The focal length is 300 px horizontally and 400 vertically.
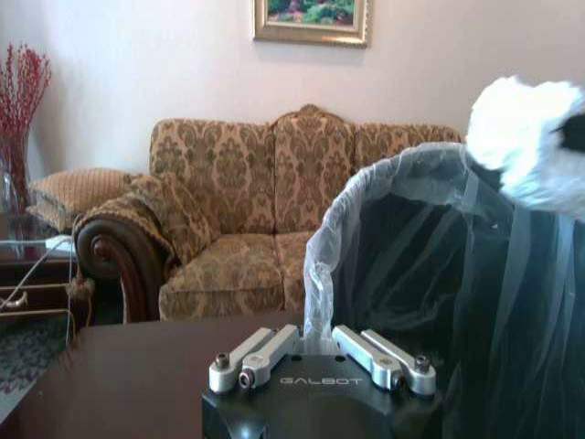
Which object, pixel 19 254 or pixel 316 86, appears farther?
pixel 316 86

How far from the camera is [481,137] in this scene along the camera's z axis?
0.837 ft

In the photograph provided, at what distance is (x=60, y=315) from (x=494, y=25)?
312.3 cm

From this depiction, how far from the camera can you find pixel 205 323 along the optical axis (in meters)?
0.91

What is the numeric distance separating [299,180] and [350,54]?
0.85 m

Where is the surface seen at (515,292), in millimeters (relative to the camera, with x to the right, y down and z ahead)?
(214, 52, 288)

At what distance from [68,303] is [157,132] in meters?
0.84

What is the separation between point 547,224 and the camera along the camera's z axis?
266 mm

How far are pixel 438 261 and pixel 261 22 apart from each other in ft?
6.75

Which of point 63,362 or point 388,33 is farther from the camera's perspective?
point 388,33

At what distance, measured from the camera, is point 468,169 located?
290mm

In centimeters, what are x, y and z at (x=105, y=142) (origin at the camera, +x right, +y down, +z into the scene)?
(-128.6, -39.9, 199.9)

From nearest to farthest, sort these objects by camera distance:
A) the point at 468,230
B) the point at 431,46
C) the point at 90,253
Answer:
the point at 468,230 → the point at 90,253 → the point at 431,46

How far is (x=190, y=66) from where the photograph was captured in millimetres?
2019

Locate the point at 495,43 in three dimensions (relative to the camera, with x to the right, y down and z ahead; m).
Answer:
(1.553, -1.037, 2.306)

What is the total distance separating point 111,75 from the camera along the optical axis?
1.95 metres

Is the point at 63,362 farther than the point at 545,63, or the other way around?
the point at 545,63

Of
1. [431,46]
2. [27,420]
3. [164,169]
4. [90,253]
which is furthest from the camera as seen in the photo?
[431,46]

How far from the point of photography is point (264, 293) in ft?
4.33

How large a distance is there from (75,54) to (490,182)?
7.908 feet

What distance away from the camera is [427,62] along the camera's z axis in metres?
2.25

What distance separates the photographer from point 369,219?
0.990ft

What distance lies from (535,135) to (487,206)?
0.265 feet
